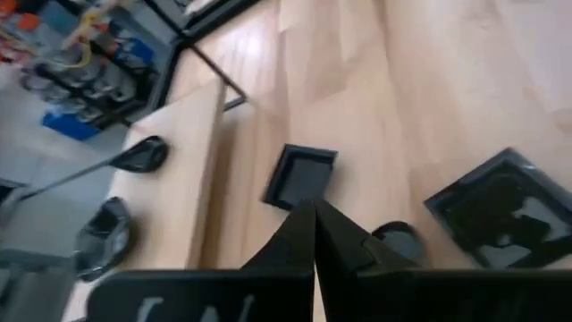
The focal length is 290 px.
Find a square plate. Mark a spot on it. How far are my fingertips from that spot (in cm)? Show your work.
Where the fingertips would meet: pixel (315, 214), depth ~ 11.0 cm
Square plate: pixel (305, 166), depth ~ 27.6 cm
Ahead = object depth - fingertip depth = 27.6 - 11.0 = 16.6 cm
Right of the fingertips ~ 0.6 cm
Down from the fingertips ~ -1.6 cm
Total distance = sqrt(ahead**2 + right**2 + down**2) = sqrt(16.6**2 + 0.6**2 + (-1.6)**2) = 16.7 cm
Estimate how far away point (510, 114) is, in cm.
20.2
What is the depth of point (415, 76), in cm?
26.0
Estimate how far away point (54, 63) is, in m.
2.248
